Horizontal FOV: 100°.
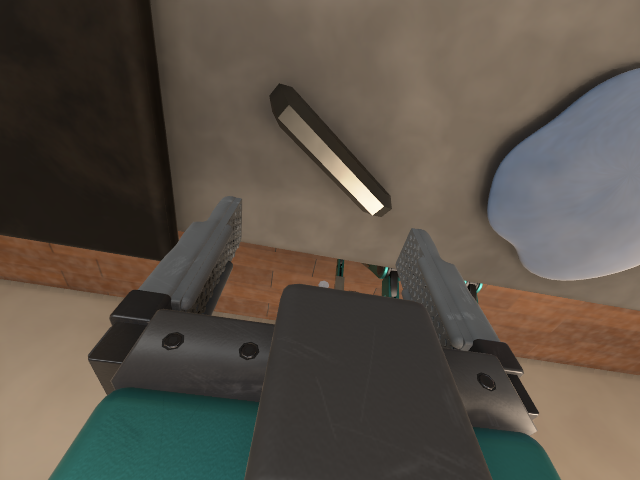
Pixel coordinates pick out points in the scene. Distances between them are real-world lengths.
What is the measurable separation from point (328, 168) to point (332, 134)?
0.031 meters

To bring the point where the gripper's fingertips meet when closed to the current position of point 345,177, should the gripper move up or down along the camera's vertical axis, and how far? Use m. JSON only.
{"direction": "up", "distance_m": 0.045}

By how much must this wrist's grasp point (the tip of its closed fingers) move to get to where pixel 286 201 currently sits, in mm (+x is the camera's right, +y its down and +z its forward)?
(-35, -34, 104)

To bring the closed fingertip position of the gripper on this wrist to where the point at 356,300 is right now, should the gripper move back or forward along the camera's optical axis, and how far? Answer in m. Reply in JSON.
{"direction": "back", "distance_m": 0.103}

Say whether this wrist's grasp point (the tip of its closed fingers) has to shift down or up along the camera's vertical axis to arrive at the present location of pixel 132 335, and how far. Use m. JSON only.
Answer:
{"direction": "down", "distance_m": 0.030}

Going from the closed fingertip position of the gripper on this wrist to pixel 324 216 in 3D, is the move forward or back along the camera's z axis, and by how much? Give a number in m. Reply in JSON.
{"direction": "forward", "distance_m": 0.112}

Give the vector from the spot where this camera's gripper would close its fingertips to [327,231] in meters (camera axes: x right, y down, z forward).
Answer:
(0.005, -0.005, 0.122)

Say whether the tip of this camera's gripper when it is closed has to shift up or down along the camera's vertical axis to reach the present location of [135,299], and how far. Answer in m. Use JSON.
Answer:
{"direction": "down", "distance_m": 0.021}

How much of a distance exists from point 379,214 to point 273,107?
121mm

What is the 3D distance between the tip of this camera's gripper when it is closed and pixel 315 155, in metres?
0.076

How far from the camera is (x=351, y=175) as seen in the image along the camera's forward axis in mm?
211

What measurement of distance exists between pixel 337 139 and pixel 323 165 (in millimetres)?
29

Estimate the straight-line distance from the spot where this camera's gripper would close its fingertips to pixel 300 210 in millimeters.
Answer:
114

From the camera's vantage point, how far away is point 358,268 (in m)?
1.238

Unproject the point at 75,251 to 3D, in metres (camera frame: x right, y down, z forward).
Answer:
(-1.113, 0.052, 1.232)

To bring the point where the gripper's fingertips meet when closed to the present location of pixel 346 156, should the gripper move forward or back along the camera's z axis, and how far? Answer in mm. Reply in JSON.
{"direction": "forward", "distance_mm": 51}

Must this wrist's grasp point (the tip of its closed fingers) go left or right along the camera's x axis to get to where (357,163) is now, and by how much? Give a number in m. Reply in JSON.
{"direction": "right", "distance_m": 0.029}

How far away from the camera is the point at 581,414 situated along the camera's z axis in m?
1.352

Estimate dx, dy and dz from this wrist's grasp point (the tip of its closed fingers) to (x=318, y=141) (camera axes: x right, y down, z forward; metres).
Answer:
(-0.004, -0.068, 0.040)

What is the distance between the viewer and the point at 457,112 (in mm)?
214
